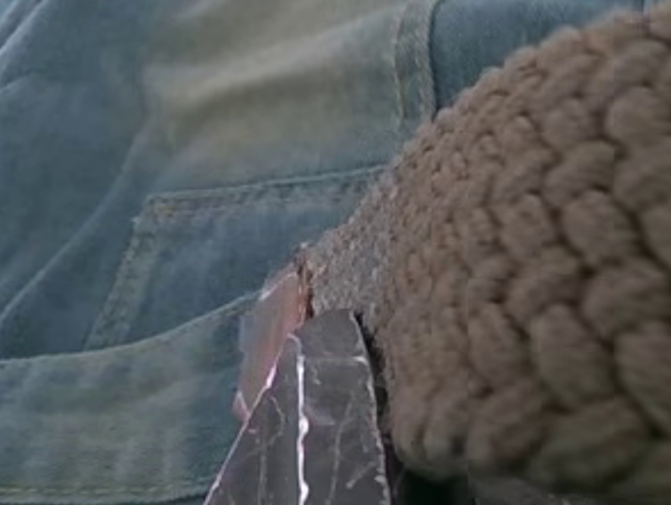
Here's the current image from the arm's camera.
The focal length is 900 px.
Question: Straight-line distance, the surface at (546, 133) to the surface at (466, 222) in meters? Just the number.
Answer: 0.008

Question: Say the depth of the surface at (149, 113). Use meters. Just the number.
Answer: 0.296

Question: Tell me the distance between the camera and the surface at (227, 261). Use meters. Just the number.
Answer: 0.236

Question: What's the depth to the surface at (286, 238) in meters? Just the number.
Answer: 0.228

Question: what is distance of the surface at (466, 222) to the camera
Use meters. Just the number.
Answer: 0.065

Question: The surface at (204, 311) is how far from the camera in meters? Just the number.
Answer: 0.231

